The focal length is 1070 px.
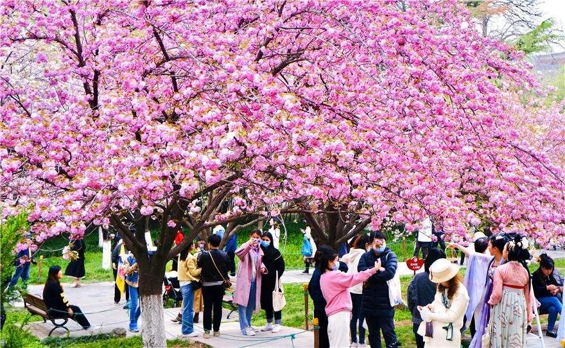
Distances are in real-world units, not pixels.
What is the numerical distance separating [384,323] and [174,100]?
13.2 feet

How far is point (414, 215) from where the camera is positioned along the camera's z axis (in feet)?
44.9

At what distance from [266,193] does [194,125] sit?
3328mm

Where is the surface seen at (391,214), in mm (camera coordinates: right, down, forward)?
(1913, 706, 18766)

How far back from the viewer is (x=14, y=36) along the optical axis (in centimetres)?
1284

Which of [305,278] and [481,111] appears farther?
[305,278]

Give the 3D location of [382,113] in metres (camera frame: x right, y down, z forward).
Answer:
(1.34, -0.80, 14.23)

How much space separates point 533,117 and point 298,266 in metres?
11.3

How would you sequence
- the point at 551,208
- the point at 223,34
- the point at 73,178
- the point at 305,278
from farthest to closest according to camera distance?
the point at 305,278 → the point at 551,208 → the point at 223,34 → the point at 73,178

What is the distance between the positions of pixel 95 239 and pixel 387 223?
2349 cm

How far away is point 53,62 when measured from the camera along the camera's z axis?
15.8 meters

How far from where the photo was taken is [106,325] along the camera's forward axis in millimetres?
19750

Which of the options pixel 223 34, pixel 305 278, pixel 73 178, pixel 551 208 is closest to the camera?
pixel 73 178

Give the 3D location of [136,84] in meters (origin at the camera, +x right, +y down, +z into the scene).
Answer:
(-1.73, -1.06, 12.67)

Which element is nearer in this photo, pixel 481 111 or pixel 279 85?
pixel 279 85

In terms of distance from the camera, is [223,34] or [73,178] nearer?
[73,178]

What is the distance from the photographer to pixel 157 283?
15.2 metres

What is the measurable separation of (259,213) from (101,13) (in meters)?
4.01

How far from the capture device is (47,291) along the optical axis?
1797 cm

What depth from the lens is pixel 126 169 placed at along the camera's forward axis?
11305mm

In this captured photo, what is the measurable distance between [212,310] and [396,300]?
6009mm

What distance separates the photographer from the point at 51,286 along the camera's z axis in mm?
17969

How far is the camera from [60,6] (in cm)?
1285
